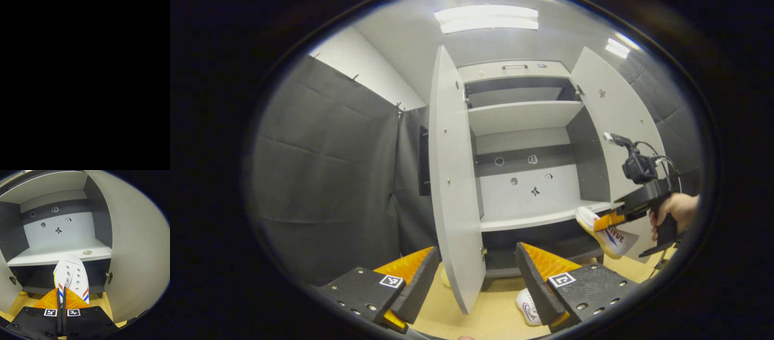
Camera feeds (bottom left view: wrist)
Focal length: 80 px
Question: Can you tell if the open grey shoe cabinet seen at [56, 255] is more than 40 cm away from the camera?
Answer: no

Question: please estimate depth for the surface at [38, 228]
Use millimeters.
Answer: 405 mm

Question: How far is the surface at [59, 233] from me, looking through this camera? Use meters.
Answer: 0.449 m

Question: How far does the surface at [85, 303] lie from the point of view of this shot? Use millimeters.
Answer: 86 mm

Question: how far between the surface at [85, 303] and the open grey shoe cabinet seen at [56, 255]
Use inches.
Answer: 9.7 in

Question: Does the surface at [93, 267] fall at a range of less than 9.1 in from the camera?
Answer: no

